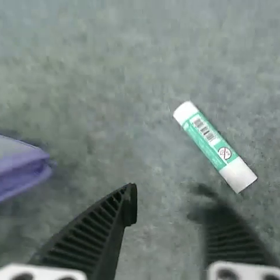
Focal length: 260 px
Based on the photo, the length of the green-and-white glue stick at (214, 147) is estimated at 84 mm.
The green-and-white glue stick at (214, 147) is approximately 19 mm in width.
